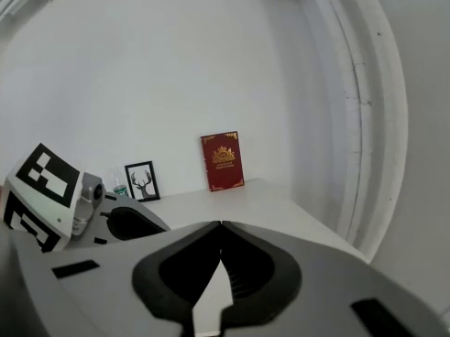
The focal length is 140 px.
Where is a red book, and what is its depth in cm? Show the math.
Pixel: (221, 152)
Edges: (206, 164), (240, 158)
Size in pixels = sqrt((240 - 206)^2 + (164 - 158)^2) = 35 px
Actual size: about 16.9 cm
Distance from the camera = focal length * actual size / size in pixels = 140 * 16.9 / 35 = 67.6 cm
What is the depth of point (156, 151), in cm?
65.1
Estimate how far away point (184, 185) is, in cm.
69.0
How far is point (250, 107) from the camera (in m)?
0.69
